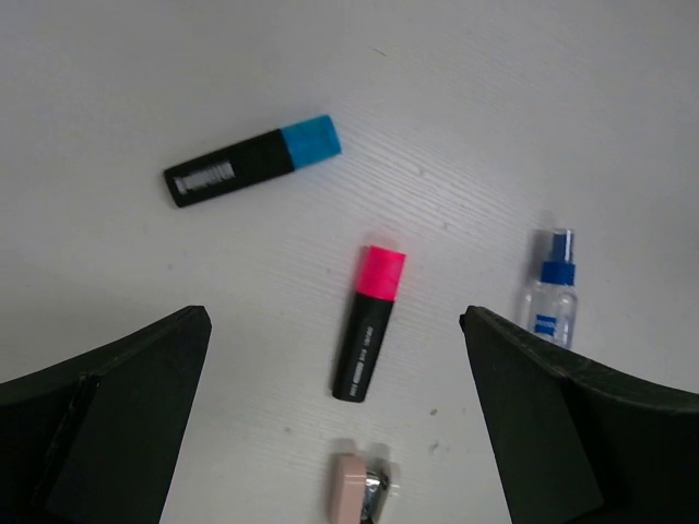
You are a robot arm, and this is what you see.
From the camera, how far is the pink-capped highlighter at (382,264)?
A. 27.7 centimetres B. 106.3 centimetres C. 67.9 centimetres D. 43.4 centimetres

A

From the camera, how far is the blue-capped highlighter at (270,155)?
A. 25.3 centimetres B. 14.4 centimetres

A

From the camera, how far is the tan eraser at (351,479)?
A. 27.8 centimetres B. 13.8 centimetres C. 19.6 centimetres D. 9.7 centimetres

A

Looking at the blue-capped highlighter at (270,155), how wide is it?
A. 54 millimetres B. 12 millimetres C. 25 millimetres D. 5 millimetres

C

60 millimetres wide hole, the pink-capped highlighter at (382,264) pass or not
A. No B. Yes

B

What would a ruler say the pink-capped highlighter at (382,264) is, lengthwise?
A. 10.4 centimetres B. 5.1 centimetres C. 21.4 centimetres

A

